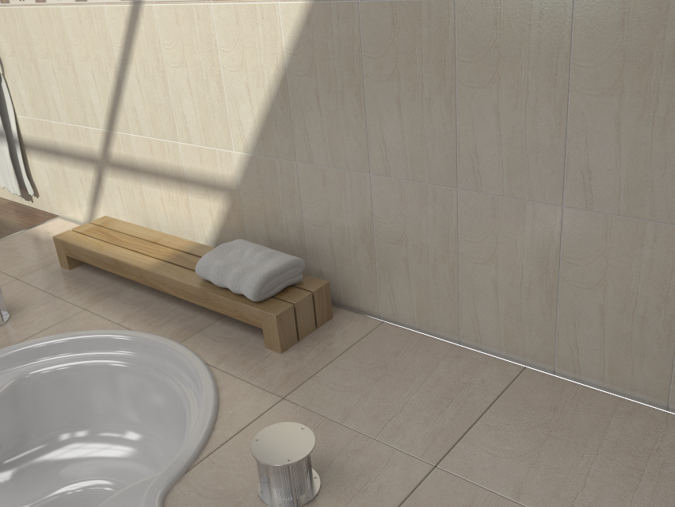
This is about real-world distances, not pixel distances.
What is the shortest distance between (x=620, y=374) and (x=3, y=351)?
6.27 ft

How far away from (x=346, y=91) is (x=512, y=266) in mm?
702

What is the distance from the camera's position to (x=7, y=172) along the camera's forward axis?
356cm

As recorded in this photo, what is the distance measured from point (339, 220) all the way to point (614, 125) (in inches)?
37.2

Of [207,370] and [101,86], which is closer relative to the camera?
[207,370]

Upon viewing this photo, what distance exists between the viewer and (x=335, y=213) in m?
2.30

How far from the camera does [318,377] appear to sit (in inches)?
81.5

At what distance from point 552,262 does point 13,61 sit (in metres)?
2.65

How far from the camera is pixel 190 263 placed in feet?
8.33

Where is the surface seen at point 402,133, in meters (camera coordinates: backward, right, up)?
(-2.01, 0.18, 0.34)

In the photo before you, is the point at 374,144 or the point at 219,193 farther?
the point at 219,193

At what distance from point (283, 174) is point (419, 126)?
60cm

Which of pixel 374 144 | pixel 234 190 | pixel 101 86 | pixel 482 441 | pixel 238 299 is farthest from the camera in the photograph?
pixel 101 86

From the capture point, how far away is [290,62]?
85.8 inches

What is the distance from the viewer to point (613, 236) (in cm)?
173

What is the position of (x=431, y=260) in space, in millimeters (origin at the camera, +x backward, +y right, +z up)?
(-2124, 283, -21)

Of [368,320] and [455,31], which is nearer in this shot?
[455,31]

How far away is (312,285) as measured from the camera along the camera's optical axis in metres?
2.31

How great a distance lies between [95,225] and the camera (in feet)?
9.77

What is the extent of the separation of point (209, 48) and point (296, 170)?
52cm

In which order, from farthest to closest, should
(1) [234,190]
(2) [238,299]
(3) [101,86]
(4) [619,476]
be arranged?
(3) [101,86] > (1) [234,190] > (2) [238,299] > (4) [619,476]

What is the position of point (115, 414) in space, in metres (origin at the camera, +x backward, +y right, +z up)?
(-2.43, -0.77, -0.56)

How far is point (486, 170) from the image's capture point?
1884 millimetres
